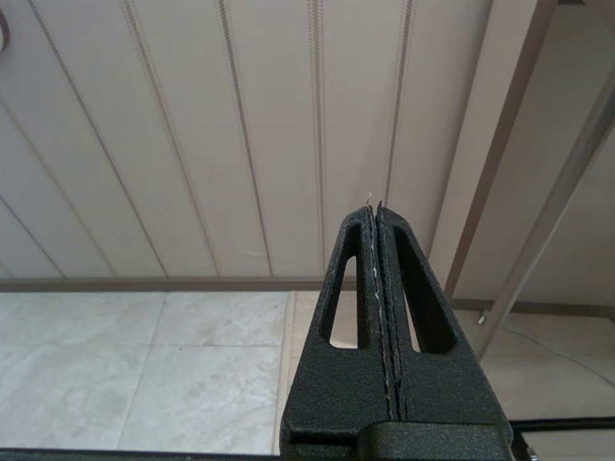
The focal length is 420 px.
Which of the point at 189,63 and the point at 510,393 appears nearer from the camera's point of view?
the point at 189,63

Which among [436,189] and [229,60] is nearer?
[229,60]

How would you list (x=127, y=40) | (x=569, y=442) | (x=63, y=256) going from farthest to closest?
1. (x=63, y=256)
2. (x=569, y=442)
3. (x=127, y=40)

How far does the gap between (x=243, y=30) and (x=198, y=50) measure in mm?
68

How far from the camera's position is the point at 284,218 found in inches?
30.44

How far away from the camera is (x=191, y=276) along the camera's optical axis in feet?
2.958

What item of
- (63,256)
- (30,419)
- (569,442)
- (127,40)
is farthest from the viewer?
(63,256)

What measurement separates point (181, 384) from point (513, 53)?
0.736 metres

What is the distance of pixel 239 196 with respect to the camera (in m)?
0.738

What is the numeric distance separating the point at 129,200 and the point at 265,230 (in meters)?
0.243

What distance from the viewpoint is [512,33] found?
1.372ft

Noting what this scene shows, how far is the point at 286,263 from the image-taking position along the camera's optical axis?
86.6cm

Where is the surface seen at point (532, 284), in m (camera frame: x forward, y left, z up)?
(0.814, -0.460, -0.111)

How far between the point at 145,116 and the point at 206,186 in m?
0.146

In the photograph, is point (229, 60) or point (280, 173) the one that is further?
point (280, 173)

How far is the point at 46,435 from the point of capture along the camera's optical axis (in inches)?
28.94

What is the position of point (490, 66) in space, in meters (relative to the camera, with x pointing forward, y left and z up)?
(0.490, -0.222, 0.199)

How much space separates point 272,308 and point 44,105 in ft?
1.732

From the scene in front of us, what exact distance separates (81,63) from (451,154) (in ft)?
1.812

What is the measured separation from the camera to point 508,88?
425 millimetres

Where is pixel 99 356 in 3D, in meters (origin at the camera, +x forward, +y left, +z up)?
(0.825, 0.401, -0.244)

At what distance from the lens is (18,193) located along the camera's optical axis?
2.483 ft

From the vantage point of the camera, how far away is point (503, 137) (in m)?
0.474
